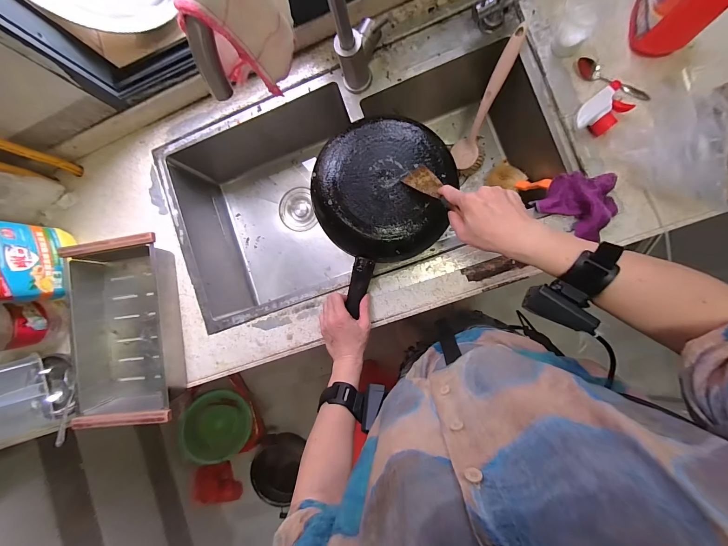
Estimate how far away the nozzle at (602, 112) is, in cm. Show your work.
Edge pixels: (576, 124), (623, 87)
Physical span parallel to the image plane ≈ 10.0 cm
Apparent span = √((623 - 576)² + (124 - 87)²) = 60 px
Focal length ≈ 310 px
Distance from the camera = focal length · physical span / apparent span = 310 · 10.0 / 60 = 51.7 cm
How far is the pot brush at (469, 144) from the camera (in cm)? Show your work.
Edge pixels: (520, 24), (466, 176)
Physical span parallel to the image plane ≈ 33.9 cm
Apparent span = √((520 - 466)² + (176 - 24)²) = 161 px
Distance from the camera = focal length · physical span / apparent span = 310 · 33.9 / 161 = 65.3 cm
